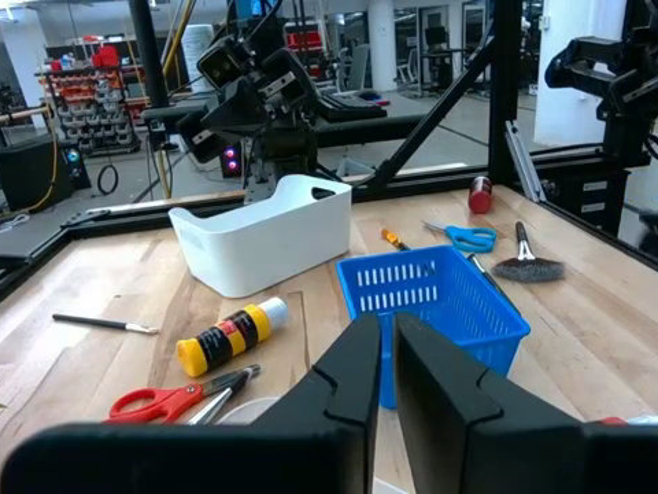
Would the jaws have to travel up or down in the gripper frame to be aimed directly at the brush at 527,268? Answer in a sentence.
In gripper coordinates, the vertical direction toward the brush at 527,268 is down.
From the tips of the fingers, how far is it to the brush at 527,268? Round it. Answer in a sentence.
Measured at the fingertips, my distance to the brush at 527,268 is 40 cm.
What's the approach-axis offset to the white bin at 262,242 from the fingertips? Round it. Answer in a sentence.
The forward distance from the fingertips along the approach axis to the white bin is 36 cm.
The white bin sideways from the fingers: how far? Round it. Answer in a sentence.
The lateral move that lines the hand up with the white bin is 10 cm to the left.
